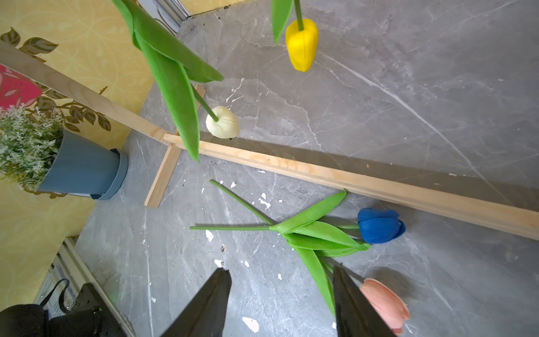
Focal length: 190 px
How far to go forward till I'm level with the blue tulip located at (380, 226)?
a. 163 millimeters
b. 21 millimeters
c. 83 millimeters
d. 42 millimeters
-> c
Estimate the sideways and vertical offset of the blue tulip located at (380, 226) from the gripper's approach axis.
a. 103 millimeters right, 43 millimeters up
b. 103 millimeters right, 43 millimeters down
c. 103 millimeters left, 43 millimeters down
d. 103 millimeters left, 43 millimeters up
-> b
